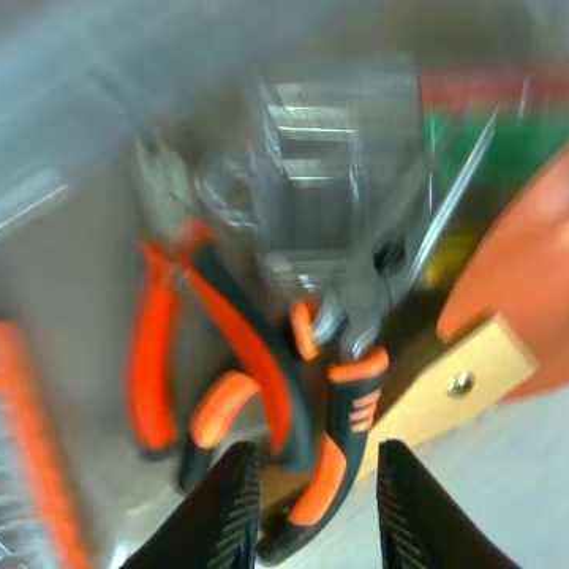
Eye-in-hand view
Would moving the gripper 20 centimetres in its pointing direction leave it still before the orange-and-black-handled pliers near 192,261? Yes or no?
No

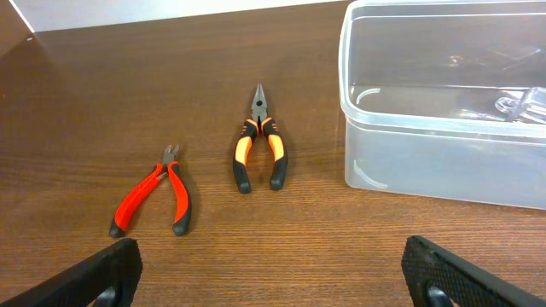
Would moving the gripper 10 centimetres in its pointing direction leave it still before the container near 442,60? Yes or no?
Yes

